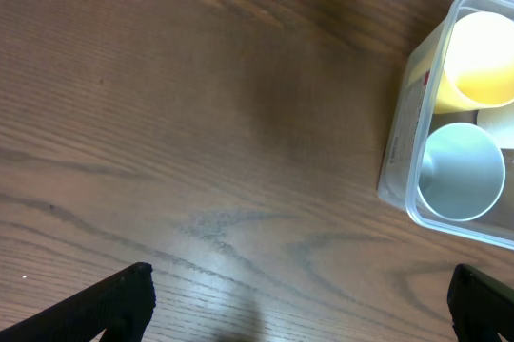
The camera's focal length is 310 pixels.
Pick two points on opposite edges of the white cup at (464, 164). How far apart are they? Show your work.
Physical span ≈ 7.7 cm
Opposite edges: (454, 220), (472, 124)
Span in the image = √((472 - 454)² + (220 - 124)²) = 98 px
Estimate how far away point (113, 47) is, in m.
0.294
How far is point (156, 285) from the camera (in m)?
0.298
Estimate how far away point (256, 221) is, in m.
0.308
